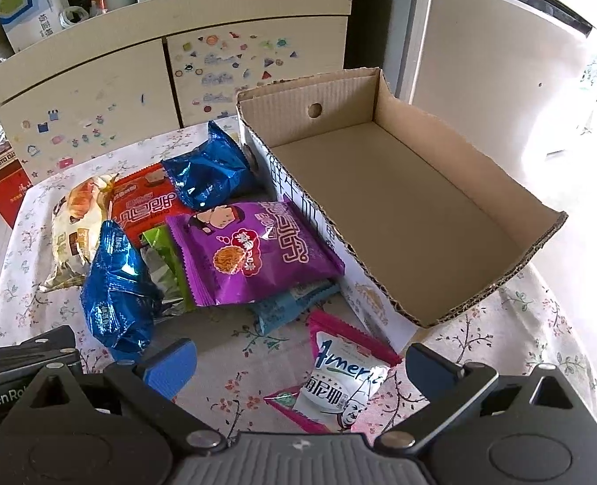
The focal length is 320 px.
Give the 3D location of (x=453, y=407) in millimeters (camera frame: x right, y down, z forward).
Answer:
(36, 37, 62)

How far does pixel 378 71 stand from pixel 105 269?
0.374 meters

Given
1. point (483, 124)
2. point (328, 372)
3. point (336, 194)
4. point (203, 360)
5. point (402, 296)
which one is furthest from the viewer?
point (483, 124)

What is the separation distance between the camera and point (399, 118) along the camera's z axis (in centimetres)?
37.9

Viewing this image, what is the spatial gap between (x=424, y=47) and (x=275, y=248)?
0.376 m

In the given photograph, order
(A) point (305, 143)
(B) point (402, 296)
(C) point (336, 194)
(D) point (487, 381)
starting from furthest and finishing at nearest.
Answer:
(A) point (305, 143) → (C) point (336, 194) → (B) point (402, 296) → (D) point (487, 381)

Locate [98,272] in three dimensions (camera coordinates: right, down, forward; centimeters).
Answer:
(-13.6, 1.8, 19.3)

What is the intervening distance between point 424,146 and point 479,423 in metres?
0.362

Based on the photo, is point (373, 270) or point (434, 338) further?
point (373, 270)

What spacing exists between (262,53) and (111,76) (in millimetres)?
212

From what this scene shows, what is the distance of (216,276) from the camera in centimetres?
20.2

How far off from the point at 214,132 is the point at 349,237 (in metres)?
0.160

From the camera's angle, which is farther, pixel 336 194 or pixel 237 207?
pixel 336 194

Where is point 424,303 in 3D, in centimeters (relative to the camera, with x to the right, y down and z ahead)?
(10.4, 4.9, 25.3)

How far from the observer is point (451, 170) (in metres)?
0.338

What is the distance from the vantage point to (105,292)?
184 millimetres

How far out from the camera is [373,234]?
0.297 metres

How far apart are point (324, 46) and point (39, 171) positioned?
1.560 ft

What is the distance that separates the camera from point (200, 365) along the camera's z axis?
22.5cm

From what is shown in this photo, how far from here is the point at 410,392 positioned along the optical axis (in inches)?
8.38

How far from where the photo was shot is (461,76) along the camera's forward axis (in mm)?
434

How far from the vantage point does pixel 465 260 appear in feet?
0.913

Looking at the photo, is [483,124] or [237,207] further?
[483,124]
